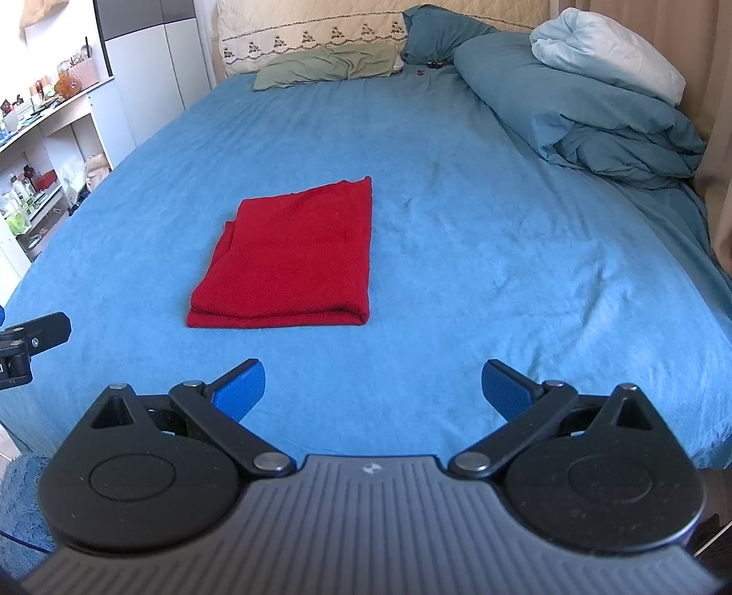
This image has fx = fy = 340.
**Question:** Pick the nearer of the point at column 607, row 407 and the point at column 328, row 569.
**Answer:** the point at column 328, row 569

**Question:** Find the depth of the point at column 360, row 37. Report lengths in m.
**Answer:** roughly 1.38 meters

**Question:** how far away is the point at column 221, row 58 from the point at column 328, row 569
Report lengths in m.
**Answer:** roughly 2.20 meters

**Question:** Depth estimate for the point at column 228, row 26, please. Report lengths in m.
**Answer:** roughly 1.31 meters

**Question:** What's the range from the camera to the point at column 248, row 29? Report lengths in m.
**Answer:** roughly 1.33 meters

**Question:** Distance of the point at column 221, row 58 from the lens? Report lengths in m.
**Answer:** roughly 1.48 meters

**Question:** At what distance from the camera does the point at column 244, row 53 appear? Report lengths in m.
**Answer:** roughly 1.41 meters

